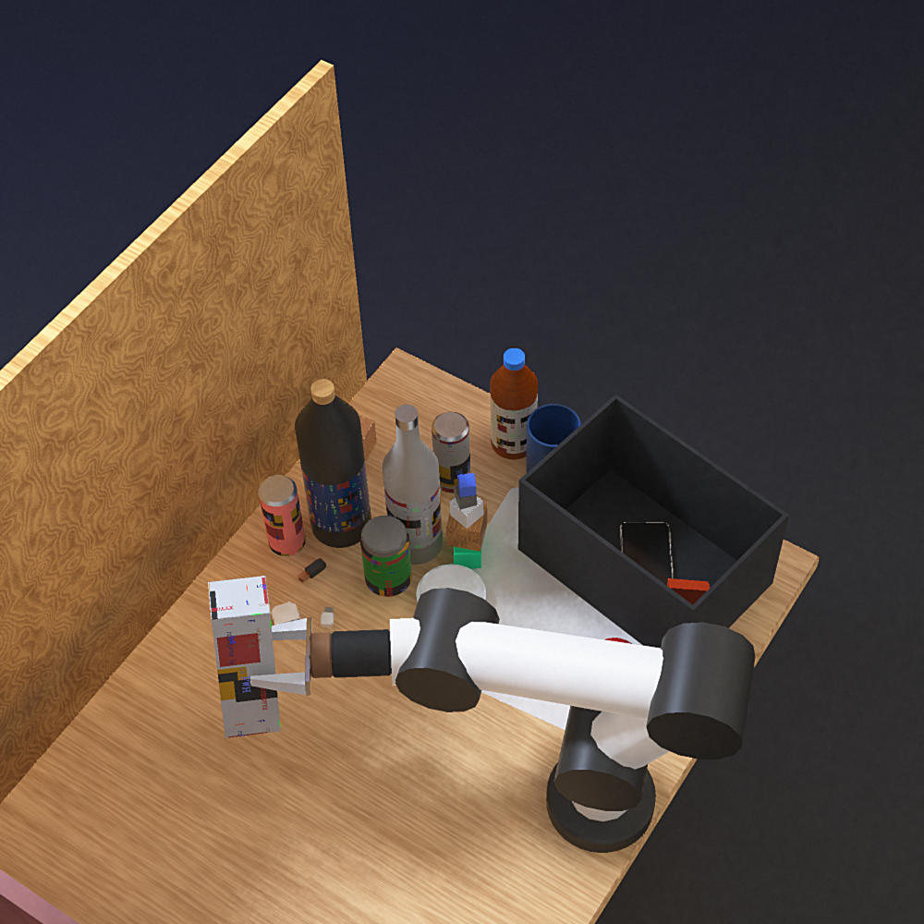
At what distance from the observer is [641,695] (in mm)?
1883

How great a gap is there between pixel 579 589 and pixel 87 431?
70.6 centimetres

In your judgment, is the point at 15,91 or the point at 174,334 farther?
the point at 15,91

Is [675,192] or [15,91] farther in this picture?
[15,91]

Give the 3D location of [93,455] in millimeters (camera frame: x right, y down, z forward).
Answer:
(-471, -9, 2158)

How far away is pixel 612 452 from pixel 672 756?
0.467 meters

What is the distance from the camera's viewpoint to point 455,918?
2.087 metres

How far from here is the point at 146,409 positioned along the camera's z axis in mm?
2220

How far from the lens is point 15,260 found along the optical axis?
371.0 centimetres

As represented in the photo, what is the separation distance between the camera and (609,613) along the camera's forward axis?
7.622 feet

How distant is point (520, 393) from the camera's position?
238.4 cm

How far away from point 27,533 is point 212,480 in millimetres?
410

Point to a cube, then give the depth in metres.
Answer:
[467, 485], 2.268 metres

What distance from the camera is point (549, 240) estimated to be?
3.711 metres

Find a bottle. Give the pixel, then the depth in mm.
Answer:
(414,487), 2244 mm

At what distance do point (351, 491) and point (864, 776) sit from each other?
117.5 centimetres

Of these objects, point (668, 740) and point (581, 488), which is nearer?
point (668, 740)

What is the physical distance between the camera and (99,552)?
89.72 inches

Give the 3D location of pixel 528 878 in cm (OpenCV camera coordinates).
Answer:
(8.4, 52.2, 211.6)
